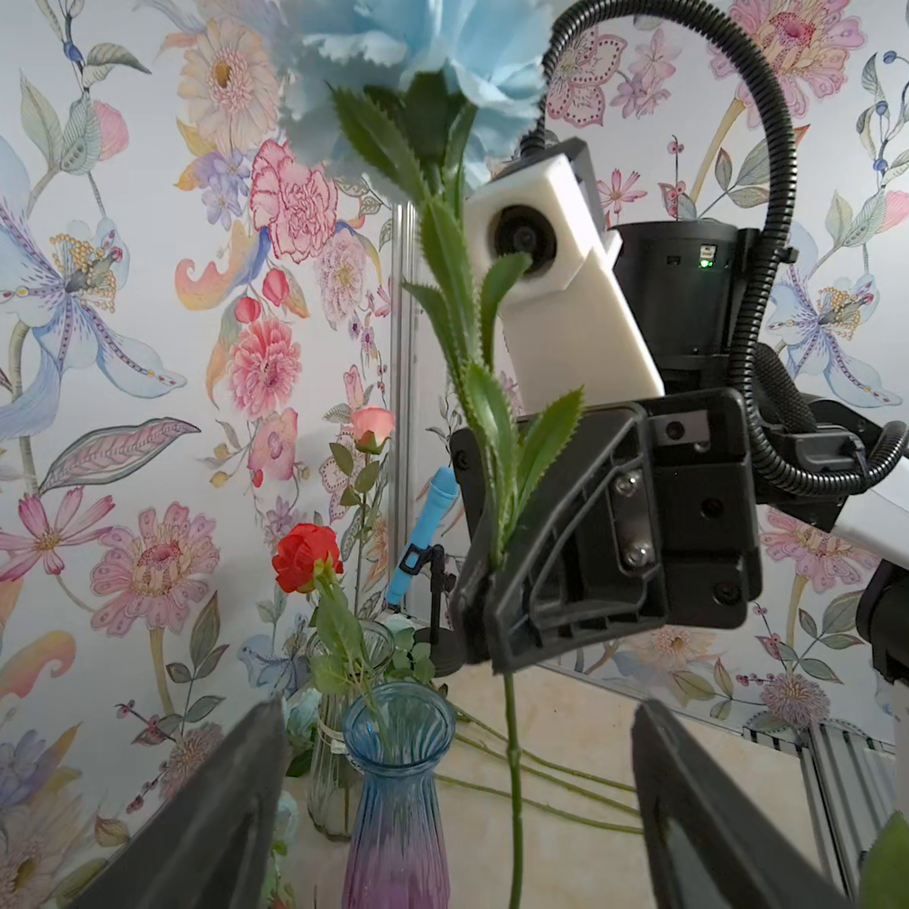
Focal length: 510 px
Q1. Would moving the gripper 17 cm in its pointing direction leave it still before the blue carnation? Write 1 for yes and 0 for no.
A1. 0

Q2. Which way and how far, horizontally and vertically, to line the fingers up with the blue carnation? Report lengths in centimeters.
A2. left by 2.0 cm, up by 11.1 cm

